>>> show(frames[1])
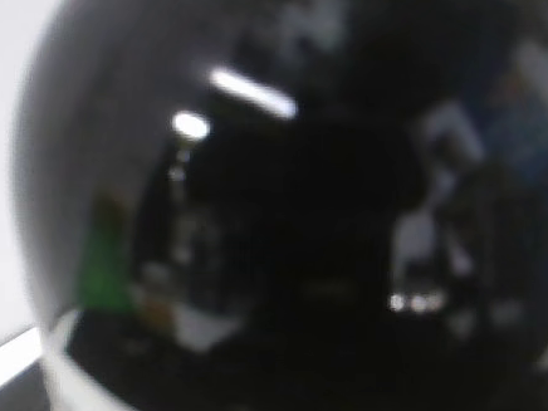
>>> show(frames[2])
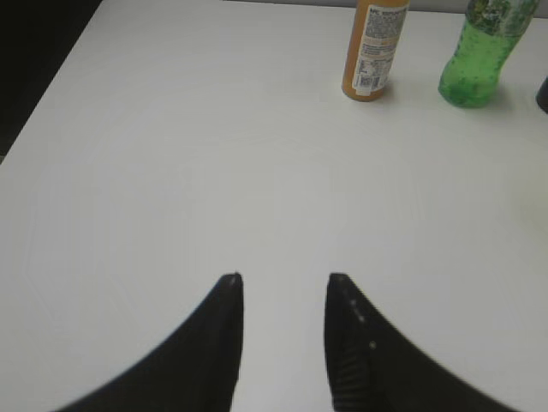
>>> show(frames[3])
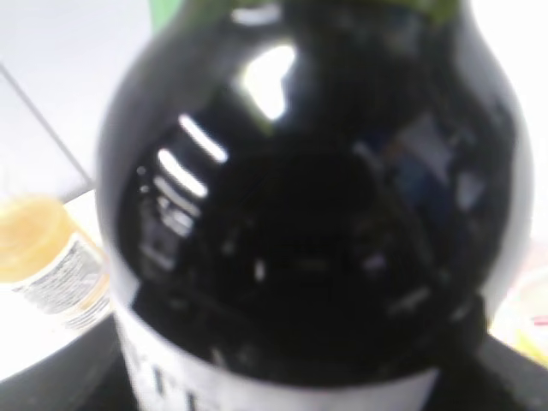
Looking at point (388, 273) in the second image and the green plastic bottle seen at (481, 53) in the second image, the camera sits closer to point (388, 273) in the second image.
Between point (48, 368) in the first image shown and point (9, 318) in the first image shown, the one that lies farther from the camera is point (9, 318) in the first image shown.
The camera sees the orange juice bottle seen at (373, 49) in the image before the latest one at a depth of 0.442 metres.
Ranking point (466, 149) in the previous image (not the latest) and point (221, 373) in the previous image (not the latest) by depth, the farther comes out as point (466, 149) in the previous image (not the latest).
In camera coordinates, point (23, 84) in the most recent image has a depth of 0.354 metres.
